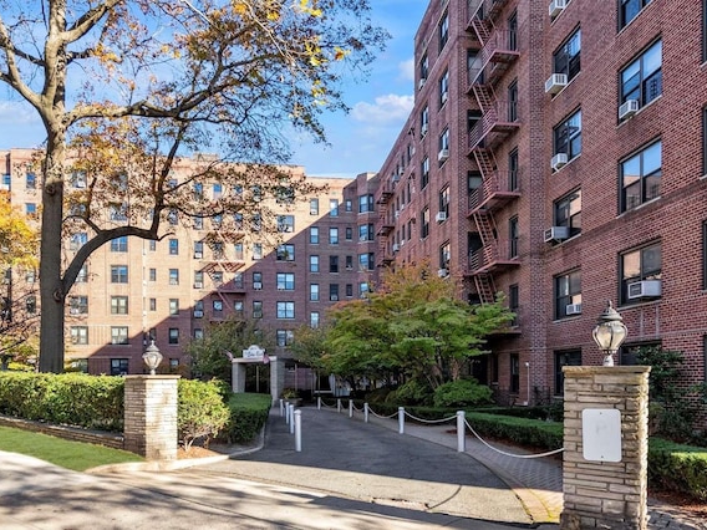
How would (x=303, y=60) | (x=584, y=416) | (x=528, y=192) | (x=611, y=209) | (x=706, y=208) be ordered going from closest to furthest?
1. (x=584, y=416)
2. (x=303, y=60)
3. (x=706, y=208)
4. (x=611, y=209)
5. (x=528, y=192)

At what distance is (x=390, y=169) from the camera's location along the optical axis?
178ft

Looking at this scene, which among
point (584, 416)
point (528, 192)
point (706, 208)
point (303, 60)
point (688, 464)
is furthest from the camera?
point (528, 192)

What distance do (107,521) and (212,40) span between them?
465 inches

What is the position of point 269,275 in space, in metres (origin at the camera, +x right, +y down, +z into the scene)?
(-7.76, 0.98, 60.47)

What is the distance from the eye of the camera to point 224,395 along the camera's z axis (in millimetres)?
15832

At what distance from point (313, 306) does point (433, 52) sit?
29.8 metres

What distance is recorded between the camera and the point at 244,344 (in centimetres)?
4500

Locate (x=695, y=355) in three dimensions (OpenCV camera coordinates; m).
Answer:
(8.30, 2.19, 15.95)

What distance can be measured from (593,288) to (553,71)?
30.2 ft

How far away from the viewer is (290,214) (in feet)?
203

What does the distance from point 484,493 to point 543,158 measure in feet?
58.0

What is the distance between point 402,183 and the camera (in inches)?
1906

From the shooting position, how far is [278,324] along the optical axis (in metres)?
60.5

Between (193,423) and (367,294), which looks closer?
(193,423)

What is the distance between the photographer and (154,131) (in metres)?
20.0

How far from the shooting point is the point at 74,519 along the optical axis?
7784mm

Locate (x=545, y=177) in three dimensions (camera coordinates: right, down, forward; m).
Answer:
(7.50, -3.42, 25.58)

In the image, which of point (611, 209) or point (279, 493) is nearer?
point (279, 493)

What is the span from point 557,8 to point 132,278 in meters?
42.8

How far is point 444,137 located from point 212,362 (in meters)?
21.0

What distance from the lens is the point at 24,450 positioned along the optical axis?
39.9 ft
